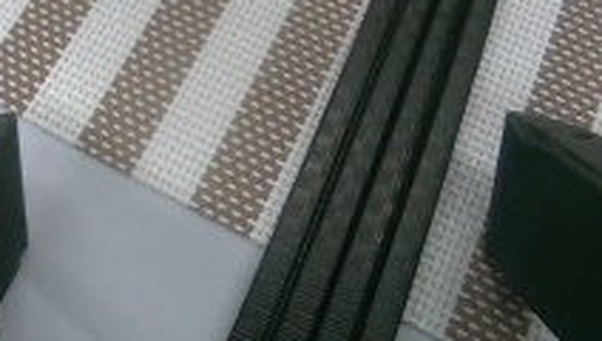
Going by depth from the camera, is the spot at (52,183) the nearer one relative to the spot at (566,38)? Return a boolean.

True

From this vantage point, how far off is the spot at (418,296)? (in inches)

4.2 inches

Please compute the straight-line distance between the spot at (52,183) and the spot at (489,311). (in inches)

2.9 inches

